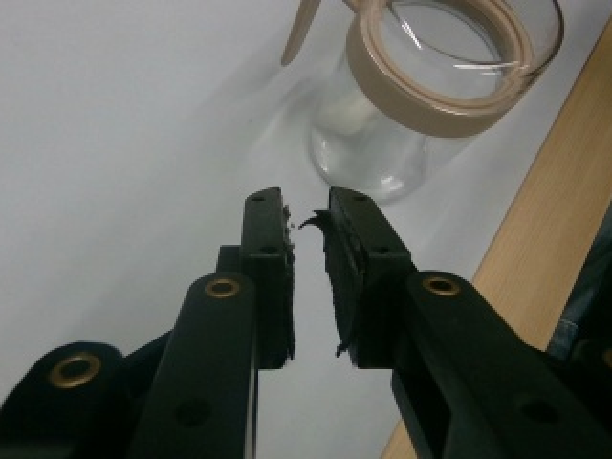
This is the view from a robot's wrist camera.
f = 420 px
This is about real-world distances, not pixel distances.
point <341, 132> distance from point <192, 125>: 9.1 cm
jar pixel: <404, 102>
